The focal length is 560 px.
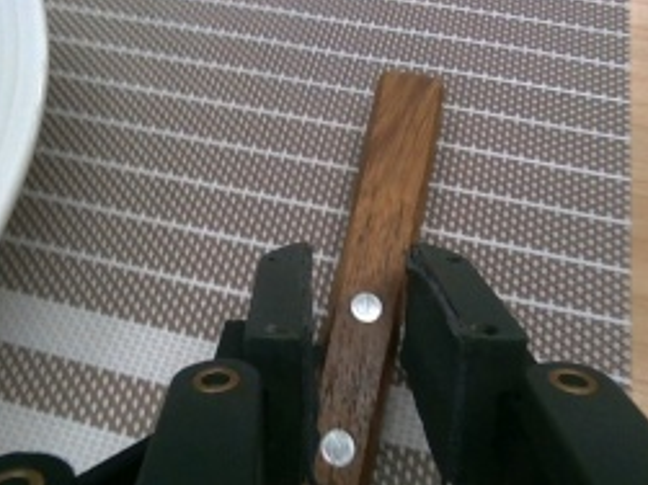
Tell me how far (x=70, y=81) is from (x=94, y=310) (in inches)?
2.66

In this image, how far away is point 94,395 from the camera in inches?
4.25

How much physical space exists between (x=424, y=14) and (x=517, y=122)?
4.4 centimetres

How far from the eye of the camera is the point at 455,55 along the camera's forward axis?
0.152 metres

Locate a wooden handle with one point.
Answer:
[383,261]

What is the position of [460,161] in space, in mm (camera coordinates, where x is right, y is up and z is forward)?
(33, 19, 135)

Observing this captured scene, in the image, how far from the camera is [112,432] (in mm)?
105

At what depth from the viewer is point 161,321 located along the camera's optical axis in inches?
4.55

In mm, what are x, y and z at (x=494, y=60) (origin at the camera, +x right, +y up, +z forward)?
(45, 48, 151)

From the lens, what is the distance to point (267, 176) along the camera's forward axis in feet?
0.437

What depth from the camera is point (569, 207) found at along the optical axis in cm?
12.9

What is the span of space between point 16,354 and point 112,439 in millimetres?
28

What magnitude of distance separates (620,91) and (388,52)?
0.198 feet

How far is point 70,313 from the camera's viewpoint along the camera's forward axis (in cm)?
11.6

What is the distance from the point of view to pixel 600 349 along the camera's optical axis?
11.3 cm

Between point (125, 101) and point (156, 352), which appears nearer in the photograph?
point (156, 352)
